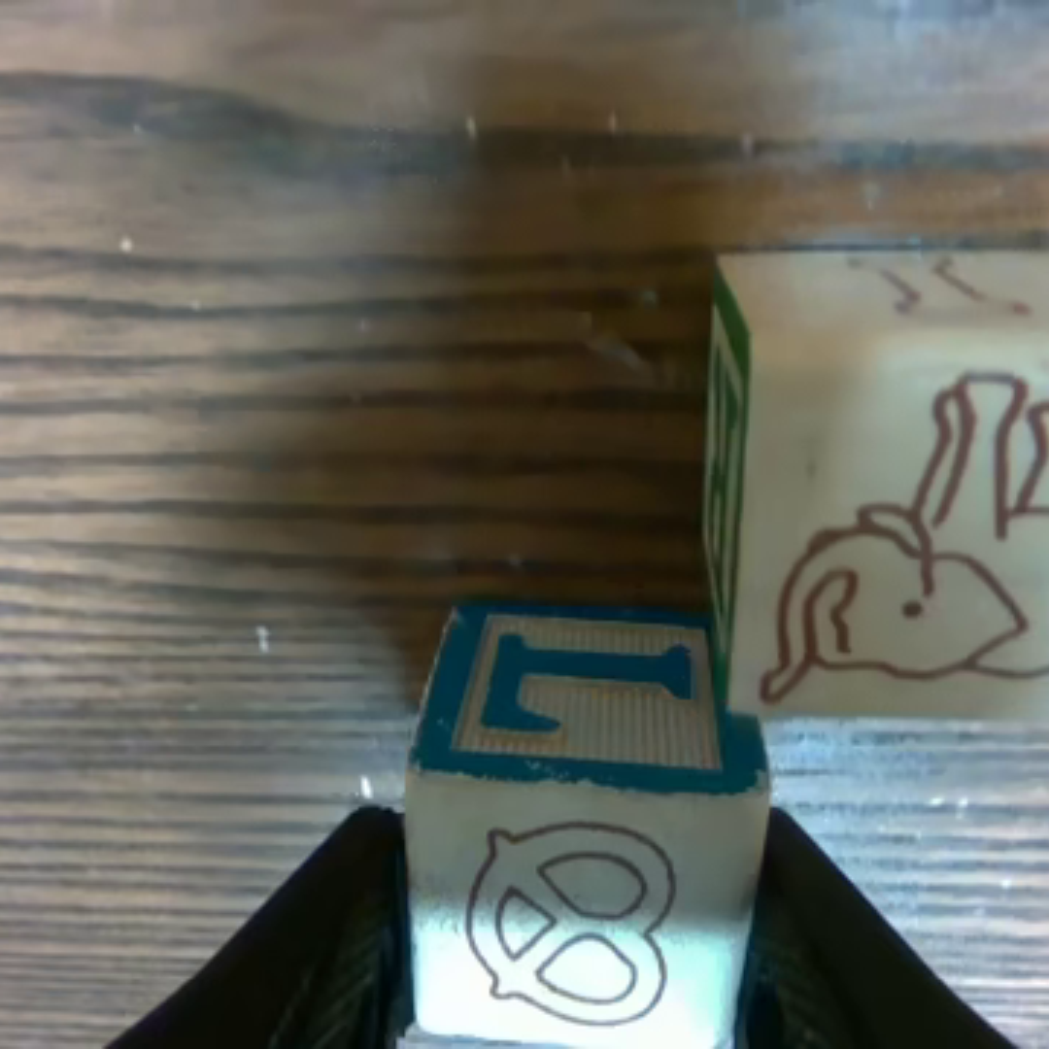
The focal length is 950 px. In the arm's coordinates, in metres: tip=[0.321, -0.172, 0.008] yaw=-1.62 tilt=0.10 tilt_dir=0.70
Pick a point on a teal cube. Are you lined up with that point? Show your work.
Teal cube: pixel (590, 700)
Spot straight below the gripper: (539, 861)
Gap right in the image ~ 0.005 m
Gap up in the image ~ 0.020 m
Image right, in the arm's axes = (cos(yaw), sin(yaw)) = (cos(-1.62), sin(-1.62)) = (-0.049, -0.999)
Image up, in the arm's axes = (-sin(yaw), cos(yaw)) = (0.999, -0.049)
Move = gap right * image right + gap up * image up = 0.005 * (-0.049, -0.999) + 0.020 * (0.999, -0.049) = (0.020, -0.006) m
Goal = tip + move = (0.321, -0.172) + (0.020, -0.006) = (0.341, -0.178) m
Distance to move = sqrt(0.020**2 + (-0.006)**2) = 0.021 m
Lined up (within 0.02 m)? 0.021 >= 0.02, so no
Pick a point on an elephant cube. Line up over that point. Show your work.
Elephant cube: pixel (968, 479)
Spot straight below the gripper: (539, 861)
Gap right in the image ~ 0.029 m
Gap up in the image ~ 0.046 m
Image right, in the arm's axes = (cos(yaw), sin(yaw)) = (cos(-1.62), sin(-1.62)) = (-0.049, -0.999)
Image up, in the arm's axes = (-sin(yaw), cos(yaw)) = (0.999, -0.049)
Move = gap right * image right + gap up * image up = 0.029 * (-0.049, -0.999) + 0.046 * (0.999, -0.049) = (0.045, -0.031) m
Goal = tip + move = (0.321, -0.172) + (0.045, -0.031) = (0.366, -0.203) m
Distance to move = sqrt(0.045**2 + (-0.031)**2) = 0.055 m
Lined up before moving (within 0.02 m)? 0.055 >= 0.02, so no
